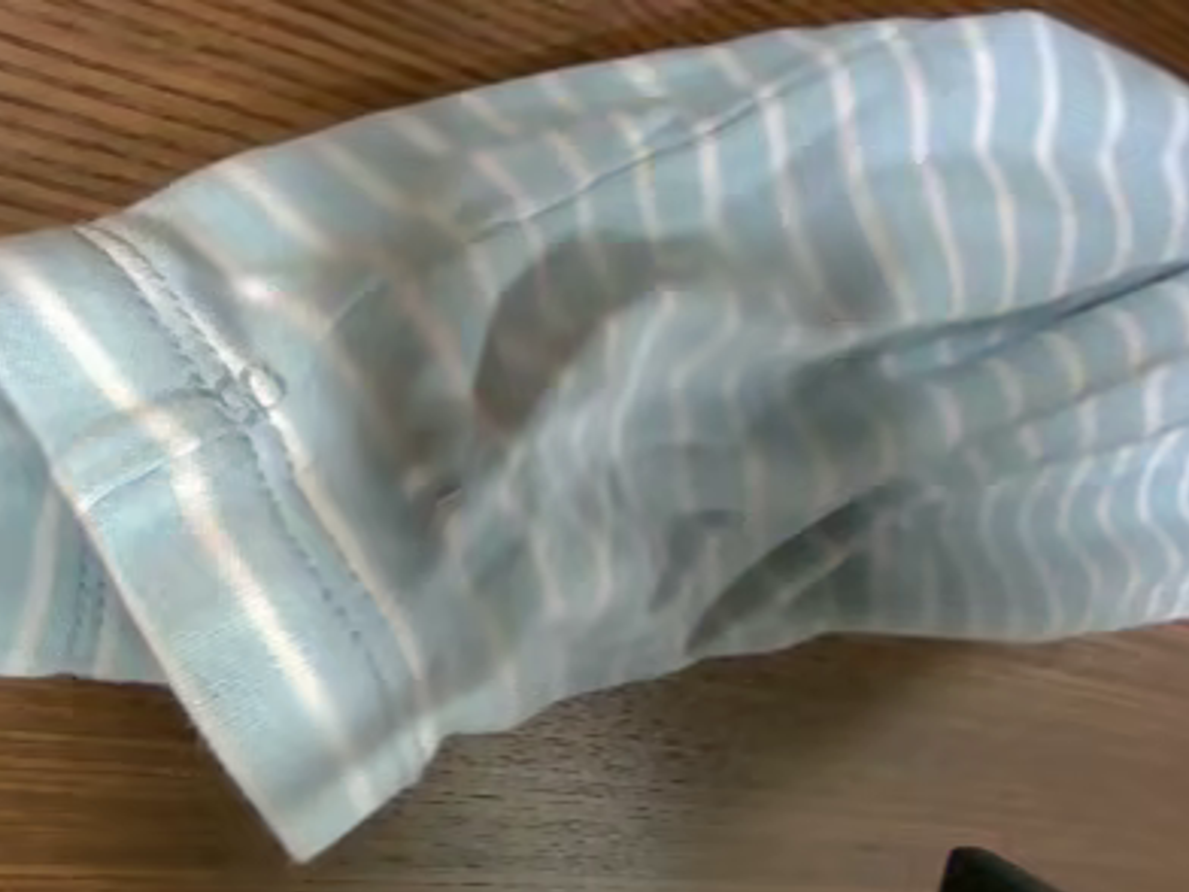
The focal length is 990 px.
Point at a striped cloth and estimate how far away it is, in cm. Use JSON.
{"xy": [620, 368], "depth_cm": 13.6}
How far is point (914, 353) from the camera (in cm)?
15.4
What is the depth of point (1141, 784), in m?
0.249
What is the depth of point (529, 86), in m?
0.126
